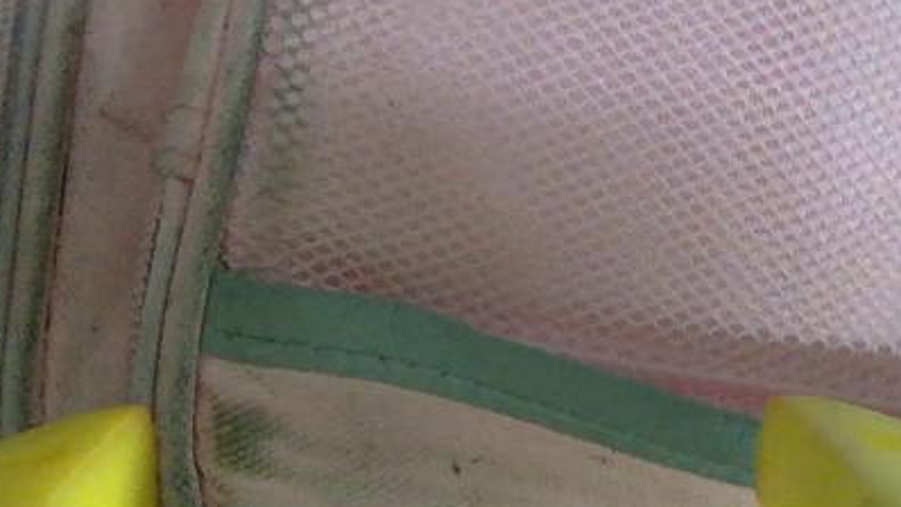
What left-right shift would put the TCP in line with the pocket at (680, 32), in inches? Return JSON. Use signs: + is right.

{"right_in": 1.0}

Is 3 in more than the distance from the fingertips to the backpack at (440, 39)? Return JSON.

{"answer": true}

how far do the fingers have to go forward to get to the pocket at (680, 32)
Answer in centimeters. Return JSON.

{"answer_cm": 2.5}

